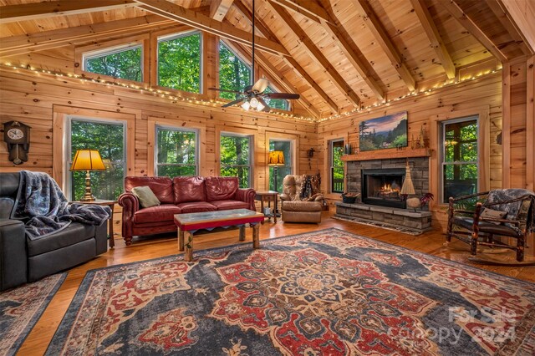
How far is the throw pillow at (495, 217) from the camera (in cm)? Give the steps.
Endpoints: (480, 214), (504, 218)
Real size ≈ 30.3 cm
Apparent size = √((504 − 480)² + (218 − 214)²) = 24 px
Focal length ≈ 230 px
Distance = focal length × real size / apparent size = 230 × 30.3 / 24 = 290.4 cm
